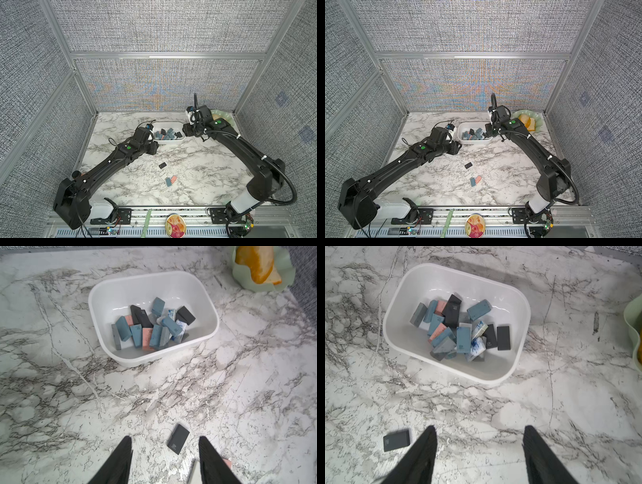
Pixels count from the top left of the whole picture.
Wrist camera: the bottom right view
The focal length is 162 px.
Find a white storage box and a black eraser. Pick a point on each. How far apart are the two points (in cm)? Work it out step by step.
White storage box: at (455, 280), depth ≈ 32.3 cm
Black eraser: at (396, 440), depth ≈ 30.2 cm
Offset across the image ≈ 30.6 cm
Depth offset = 32.3 − 30.2 = 2.1 cm
Total distance = √(offset across the image² + depth offset²) = √(30.6² + 2.1²) = 30.7 cm
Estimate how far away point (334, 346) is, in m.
0.36
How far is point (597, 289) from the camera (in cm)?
34.6
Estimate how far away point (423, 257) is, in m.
0.40
